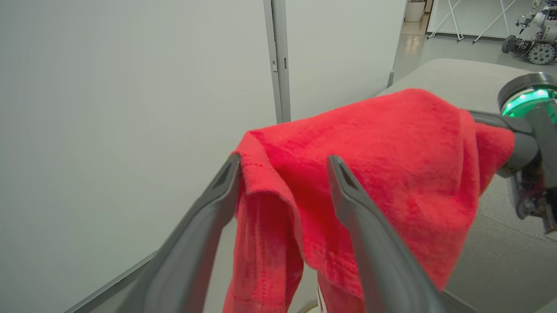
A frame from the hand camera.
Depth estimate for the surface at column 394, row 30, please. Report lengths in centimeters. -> ~118.8 centimeters.
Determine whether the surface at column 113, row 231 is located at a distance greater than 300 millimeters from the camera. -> Yes.
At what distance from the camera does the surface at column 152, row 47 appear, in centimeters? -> ~44.2 centimeters.
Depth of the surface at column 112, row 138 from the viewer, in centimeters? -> ~45.3 centimeters.
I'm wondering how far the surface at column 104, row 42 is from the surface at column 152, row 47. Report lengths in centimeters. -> ~8.5 centimeters.
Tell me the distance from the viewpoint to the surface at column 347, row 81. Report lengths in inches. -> ~41.0 inches.
